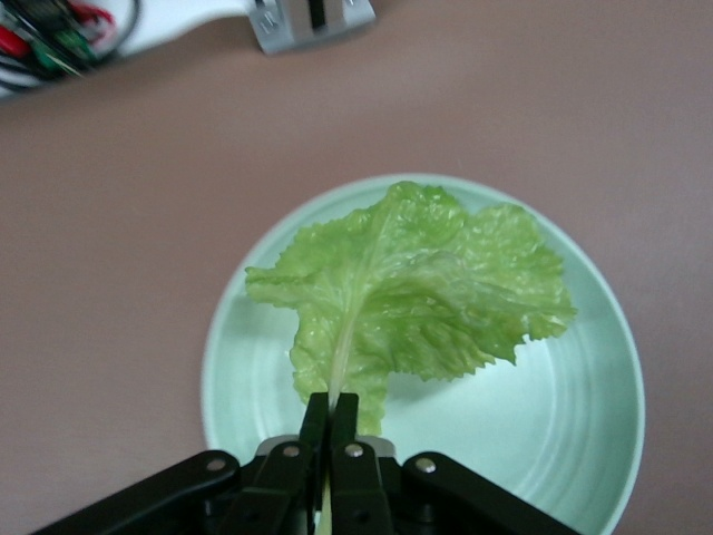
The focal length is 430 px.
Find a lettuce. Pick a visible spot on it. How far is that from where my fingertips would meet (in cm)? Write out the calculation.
Where the fingertips would meet: at (332, 435), depth ≈ 16.4 cm
Lettuce: at (421, 287), depth ≈ 15.7 cm
Ahead = object depth - fingertip depth = 15.7 - 16.4 = -0.7 cm
Right of the fingertips ≈ 3.3 cm
Down from the fingertips ≈ -5.7 cm
Distance = √(ahead² + right² + down²) = √((-0.7)² + 3.3² + (-5.7)²) = 6.6 cm
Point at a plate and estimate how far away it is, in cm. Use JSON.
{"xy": [548, 426], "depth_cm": 20.7}
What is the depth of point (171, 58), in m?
0.288
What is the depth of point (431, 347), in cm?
16.6
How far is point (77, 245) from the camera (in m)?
0.247
